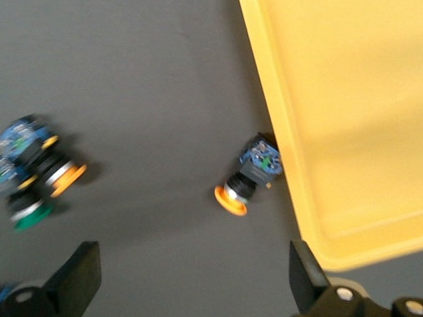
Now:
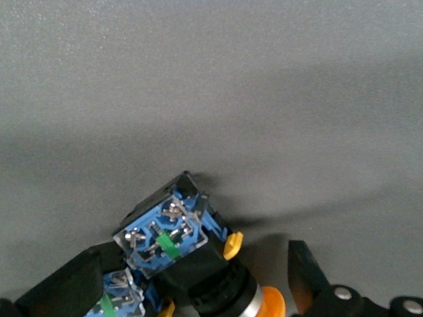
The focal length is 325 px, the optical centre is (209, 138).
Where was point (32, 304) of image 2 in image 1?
on the gripper
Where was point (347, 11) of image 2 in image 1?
[74, 36]
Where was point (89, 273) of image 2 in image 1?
on the gripper
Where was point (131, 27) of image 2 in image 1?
out of view
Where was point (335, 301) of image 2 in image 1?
on the gripper
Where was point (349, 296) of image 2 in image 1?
on the gripper
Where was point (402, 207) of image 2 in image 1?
[125, 123]
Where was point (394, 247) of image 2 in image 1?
[127, 143]
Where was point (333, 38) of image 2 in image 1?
[72, 49]
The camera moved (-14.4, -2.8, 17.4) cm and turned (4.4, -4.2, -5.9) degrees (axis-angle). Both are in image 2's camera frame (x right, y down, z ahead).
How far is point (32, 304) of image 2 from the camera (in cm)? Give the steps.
Match in image 1: it moves with the camera, so can't triangulate
Depth by eye ≈ 10.0 cm
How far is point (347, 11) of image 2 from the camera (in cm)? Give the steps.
Match in image 1: (74, 36)
Lens distortion: small
With the camera's turn undone = (74, 36) rotated by (-4.4, 4.2, 5.9) degrees = (113, 54)
Shift in x = 113 − 347 = -234 px
Pixels from centre = 113 − 209 = -96 px
Depth = (focal length × move right − pixels from centre × move ahead) ÷ shift = (325 × (-14.4) − (-96) × 17.4) ÷ (-234) = (-4680 − (-1670.4)) ÷ (-234) = -3009.6 ÷ (-234) = 12.9 cm
